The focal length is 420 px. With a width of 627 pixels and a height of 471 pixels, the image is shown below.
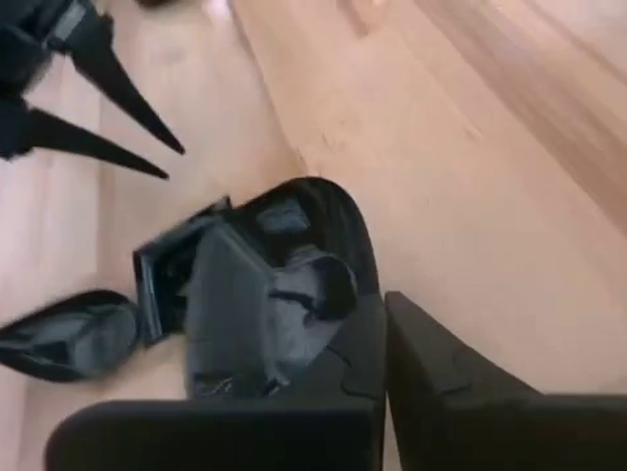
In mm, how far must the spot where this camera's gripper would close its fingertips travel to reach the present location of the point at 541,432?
72

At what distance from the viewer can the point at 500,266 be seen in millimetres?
171

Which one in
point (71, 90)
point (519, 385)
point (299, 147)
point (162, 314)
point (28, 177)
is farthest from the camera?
point (71, 90)

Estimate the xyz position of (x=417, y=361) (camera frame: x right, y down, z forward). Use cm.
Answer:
(1.8, 2.1, 7.1)

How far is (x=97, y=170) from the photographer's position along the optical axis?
1.065ft

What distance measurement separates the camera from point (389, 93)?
246 millimetres

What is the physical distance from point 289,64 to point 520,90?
15.8cm

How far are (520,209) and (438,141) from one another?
58 millimetres

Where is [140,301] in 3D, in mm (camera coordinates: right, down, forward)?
(-90, 35, 228)

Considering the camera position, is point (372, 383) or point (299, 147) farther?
point (299, 147)

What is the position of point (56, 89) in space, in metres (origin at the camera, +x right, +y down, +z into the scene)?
(-0.245, -0.140, 0.423)

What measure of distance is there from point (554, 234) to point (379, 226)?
7.7cm

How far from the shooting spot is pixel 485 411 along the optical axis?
1.92 inches

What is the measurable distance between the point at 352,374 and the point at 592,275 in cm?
13.7

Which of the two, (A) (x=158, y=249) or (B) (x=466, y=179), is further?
(A) (x=158, y=249)

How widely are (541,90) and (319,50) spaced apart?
151 mm

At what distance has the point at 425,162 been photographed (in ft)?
0.696

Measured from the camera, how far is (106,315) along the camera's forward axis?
23.3cm

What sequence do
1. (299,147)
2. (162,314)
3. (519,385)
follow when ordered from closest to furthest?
(519,385) < (162,314) < (299,147)

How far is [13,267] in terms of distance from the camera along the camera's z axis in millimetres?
305

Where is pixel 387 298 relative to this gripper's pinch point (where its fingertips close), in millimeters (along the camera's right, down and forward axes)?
(-1, -4, -9)

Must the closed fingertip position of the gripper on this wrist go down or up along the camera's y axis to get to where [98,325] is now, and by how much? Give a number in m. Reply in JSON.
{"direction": "down", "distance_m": 0.028}

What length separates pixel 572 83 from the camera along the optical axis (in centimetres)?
20.0

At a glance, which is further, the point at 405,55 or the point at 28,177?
the point at 28,177

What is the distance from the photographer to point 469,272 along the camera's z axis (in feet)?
0.575

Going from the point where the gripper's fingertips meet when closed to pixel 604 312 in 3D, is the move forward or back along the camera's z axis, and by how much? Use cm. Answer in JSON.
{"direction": "forward", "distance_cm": 4.0}
